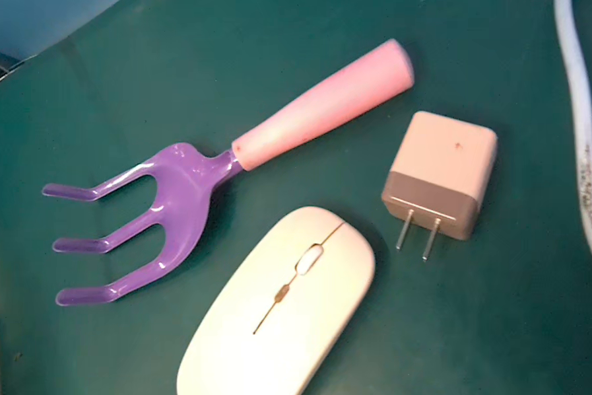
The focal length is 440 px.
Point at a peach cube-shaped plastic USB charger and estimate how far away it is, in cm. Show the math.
Position in the image: (439, 176)
Edge pixels: (389, 172), (482, 202)
Size in the image = sqrt((482 - 389)^2 + (202 - 172)^2) = 98 px
Real size ≈ 4.3 cm
Distance = focal length * real size / size in the image = 440 * 4.3 / 98 = 19.3 cm
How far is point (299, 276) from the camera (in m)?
0.203
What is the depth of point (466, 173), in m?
0.195
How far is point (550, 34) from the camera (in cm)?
23.4
